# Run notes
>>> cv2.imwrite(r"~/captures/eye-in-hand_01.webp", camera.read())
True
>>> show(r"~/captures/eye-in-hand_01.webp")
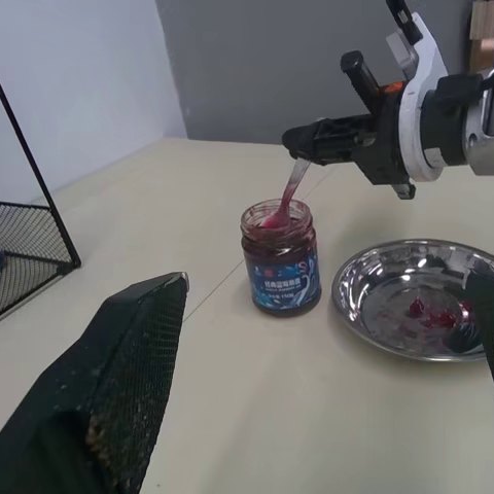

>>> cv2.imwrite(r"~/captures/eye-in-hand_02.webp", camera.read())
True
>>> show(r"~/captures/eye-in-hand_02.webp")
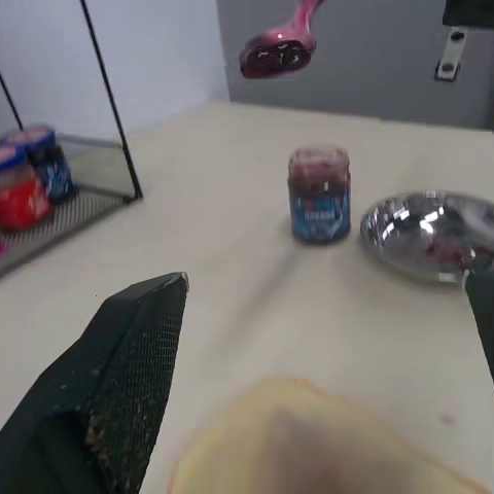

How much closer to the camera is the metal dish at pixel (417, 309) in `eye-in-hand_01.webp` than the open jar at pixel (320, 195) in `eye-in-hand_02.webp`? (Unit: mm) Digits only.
46
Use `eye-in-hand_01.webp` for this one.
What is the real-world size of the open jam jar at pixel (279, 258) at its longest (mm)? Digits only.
87
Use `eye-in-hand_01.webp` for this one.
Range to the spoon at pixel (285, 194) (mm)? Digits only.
304
